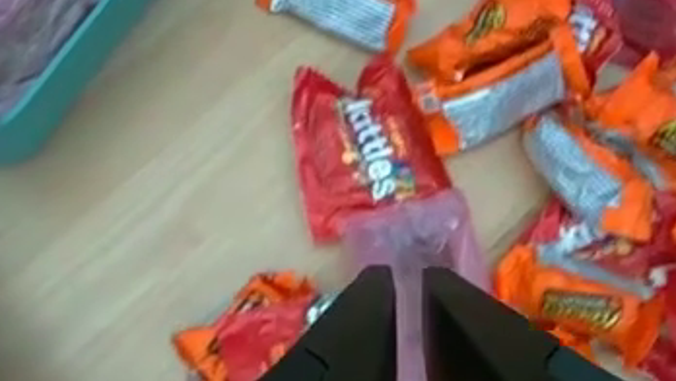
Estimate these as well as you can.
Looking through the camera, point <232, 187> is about 12 inches away.
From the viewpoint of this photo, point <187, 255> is 12 inches away.
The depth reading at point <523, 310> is 11 inches.
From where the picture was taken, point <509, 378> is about 3 inches away.
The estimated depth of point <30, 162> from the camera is 12 inches.
